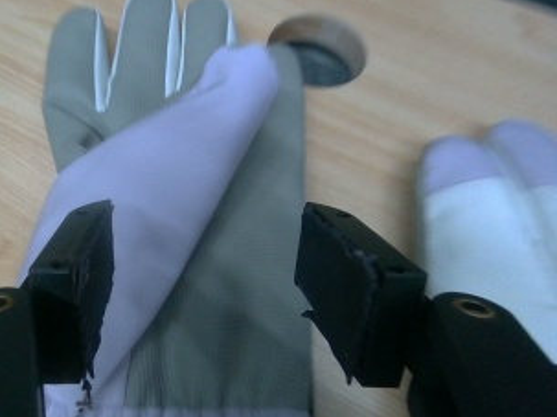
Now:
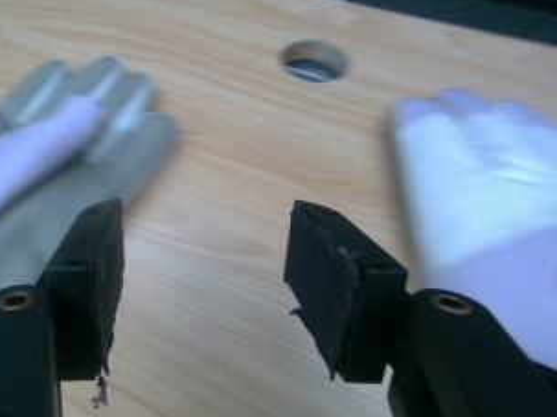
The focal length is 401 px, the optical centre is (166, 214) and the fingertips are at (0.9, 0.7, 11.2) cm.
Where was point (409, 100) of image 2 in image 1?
[446, 140]
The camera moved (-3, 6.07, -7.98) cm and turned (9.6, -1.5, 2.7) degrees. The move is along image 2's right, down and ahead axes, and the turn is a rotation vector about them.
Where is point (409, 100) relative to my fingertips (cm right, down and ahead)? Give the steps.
Match in image 1: (446, 140)
Lens distortion: small
With the camera's turn undone = (446, 140) rotated by (-9.6, 1.5, -2.7) degrees = (454, 194)
Shift in y = 194 − 100 = 94 px
Pixels from centre = 194 − 214 = -20 px
Depth = (focal length × move down − pixels from centre × move ahead) ÷ shift = (401 × 6.07 − (-20) × (-7.98)) ÷ 94 = (2434.07 − 159.6) ÷ 94 = 2274.47 ÷ 94 = 24.2 cm
Right of the camera ≈ 14.8 cm
Down from the camera ≈ -7.0 cm
Offset = (right, down, depth) − fingertips = (14.8, -7.0, 24.2) − (0.9, 0.7, 11.2) = (13.9, -7.7, 13.0) cm
If I closed now, would that point be between the fingertips? no
